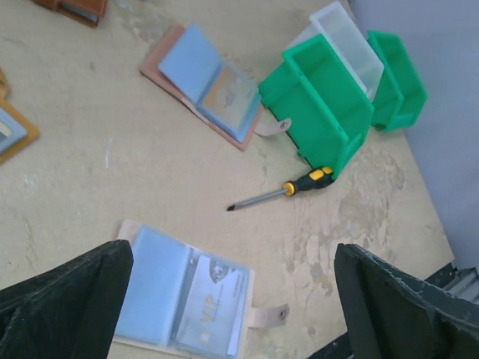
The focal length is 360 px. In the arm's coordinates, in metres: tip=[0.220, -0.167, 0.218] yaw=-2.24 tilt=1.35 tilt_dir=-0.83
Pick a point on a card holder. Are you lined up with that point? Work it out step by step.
Card holder: pixel (72, 7)
Going straight down, the gripper lands at: (100, 309)
Offset right in the picture: about -0.085 m
Offset up in the picture: about 0.288 m
Picture right, in the arm's axes = (cos(yaw), sin(yaw)) = (cos(-2.24), sin(-2.24)) = (-0.620, -0.784)
Picture up, in the arm's axes = (-sin(yaw), cos(yaw)) = (0.784, -0.620)
Move = offset right * picture right + offset up * picture up = -0.085 * (-0.620, -0.784) + 0.288 * (0.784, -0.620) = (0.278, -0.112) m
Goal = tip + move = (0.220, -0.167) + (0.278, -0.112) = (0.498, -0.279) m
Length of the move = sqrt(0.278^2 + (-0.112)^2) = 0.300 m
Lined up (within 0.02 m)? 0.300 >= 0.02, so no
